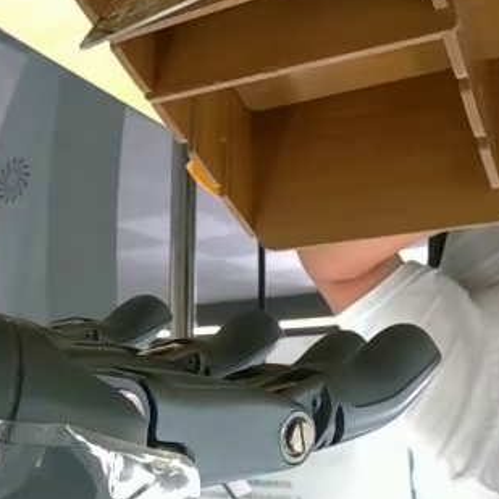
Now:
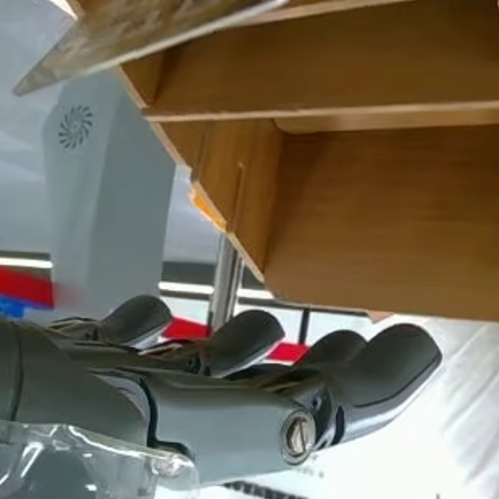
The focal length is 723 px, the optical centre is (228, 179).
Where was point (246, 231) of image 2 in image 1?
[236, 194]
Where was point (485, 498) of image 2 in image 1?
[462, 457]
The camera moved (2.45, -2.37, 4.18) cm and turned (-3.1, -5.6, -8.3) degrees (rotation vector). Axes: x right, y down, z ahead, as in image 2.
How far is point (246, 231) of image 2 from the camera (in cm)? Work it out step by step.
Same point in image 1: (236, 194)
Lens distortion: small
Corrected for the turn = (236, 194) rotated by (3.1, 5.6, 8.3) degrees = (307, 161)
Parallax in y = 161 - 231 = -70 px
Pixels from centre = 161 - 179 = -18 px
Depth = (focal length * move down - pixels from centre * move ahead) / parallax = (723 * (-2.37) - (-18) * 4.18) / (-70) = (-1713.51 - (-75.24)) / (-70) = -1638.27 / (-70) = 23.4 cm
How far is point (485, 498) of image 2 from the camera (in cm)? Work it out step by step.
Same point in image 1: (462, 457)
Lens distortion: small
Corrected for the turn = (462, 457) rotated by (3.1, 5.6, 8.3) degrees = (496, 458)
Parallax in y = 458 - 498 = -40 px
Pixels from centre = 458 - 179 = 279 px
Depth = (focal length * move down - pixels from centre * move ahead) / parallax = (723 * (-2.37) - 279 * 4.18) / (-40) = (-1713.51 - 1166.22) / (-40) = -2879.73 / (-40) = 72.0 cm
